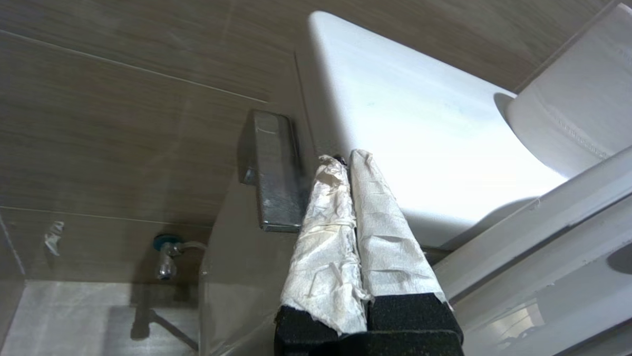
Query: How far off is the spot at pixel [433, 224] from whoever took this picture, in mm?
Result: 153
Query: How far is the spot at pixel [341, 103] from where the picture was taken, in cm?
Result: 17.4
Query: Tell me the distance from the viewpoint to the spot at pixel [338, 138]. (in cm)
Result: 16.3
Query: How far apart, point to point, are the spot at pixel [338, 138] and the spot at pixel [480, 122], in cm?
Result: 12.7
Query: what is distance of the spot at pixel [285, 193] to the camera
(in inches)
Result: 7.0
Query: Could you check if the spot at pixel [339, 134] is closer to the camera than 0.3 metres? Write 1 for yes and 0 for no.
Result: 1
